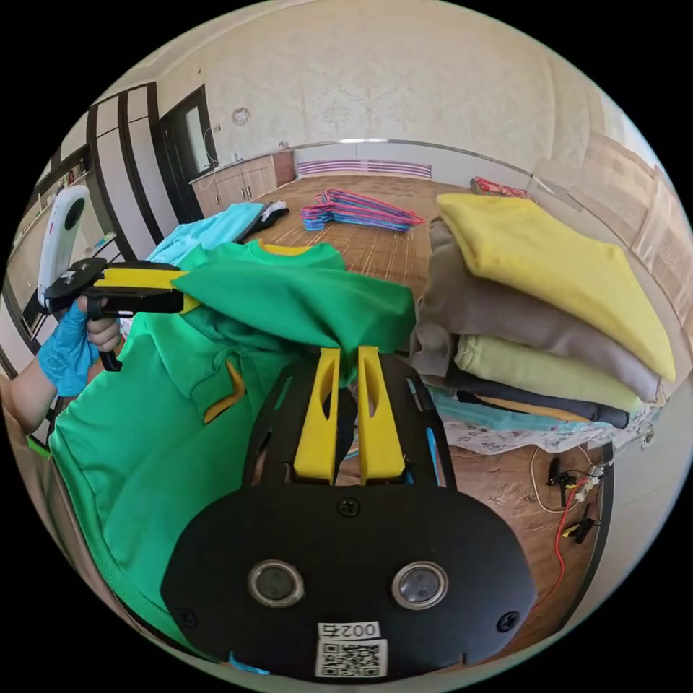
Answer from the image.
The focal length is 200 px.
- Is the surface at (502, 435) farther from the camera than the surface at (473, 377)? Return JSON.
- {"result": true}
- Find out if the surface at (420, 286) is farther than 0.2m from the camera
Return JSON.
- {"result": true}
- Need the closer of the surface at (510, 406) and the surface at (367, 202) to the camera. Return JSON.
- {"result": "surface at (510, 406)"}
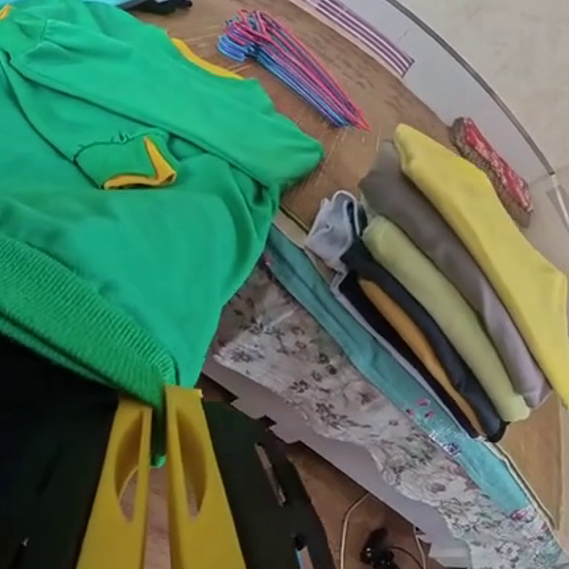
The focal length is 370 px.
- Is the surface at (427, 214) farther from the camera than the surface at (328, 312)? Return JSON.
- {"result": false}
- Find out if the surface at (436, 503) is farther than 1.5m from the camera
Return JSON.
- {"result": false}
- Need the closer of the surface at (289, 395) and the surface at (396, 244) to the camera. Return JSON.
- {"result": "surface at (396, 244)"}
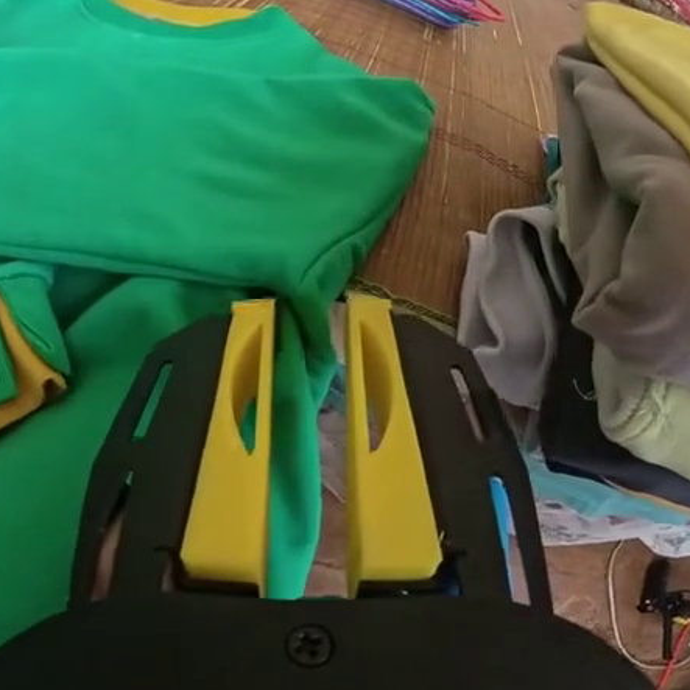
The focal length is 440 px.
- Is the surface at (628, 158) farther from the camera than the surface at (89, 410)? Return JSON.
- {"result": false}
- Find out if the surface at (385, 553) is farther than 0.035m from the camera
Return JSON.
- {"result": true}
- Need the closer of the surface at (273, 184) and the surface at (508, 36) to the camera. Return JSON.
- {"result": "surface at (273, 184)"}
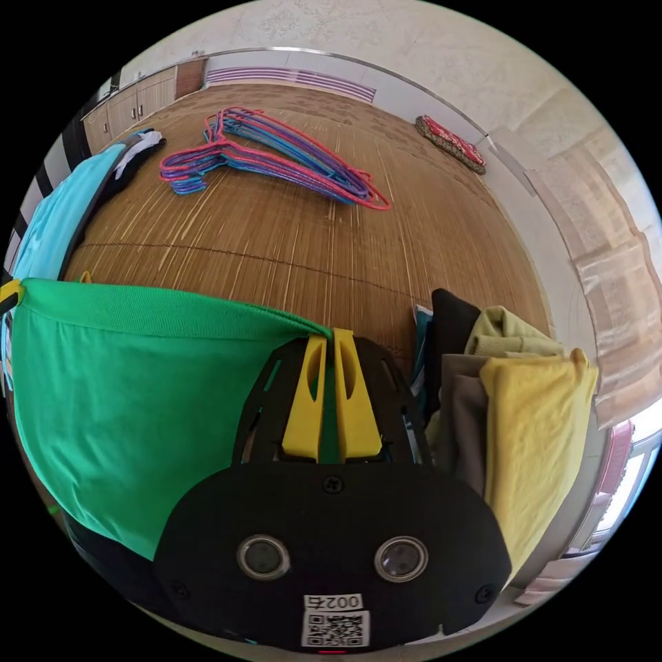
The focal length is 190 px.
- Is the surface at (450, 238) farther from the camera than the surface at (332, 269)? Return JSON.
- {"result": true}
- Find out if the surface at (238, 471) is farther than 0.1m from the camera
Return JSON.
- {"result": false}
- Need the closer of the surface at (354, 212) and the surface at (242, 241) to the camera. Return JSON.
- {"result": "surface at (242, 241)"}
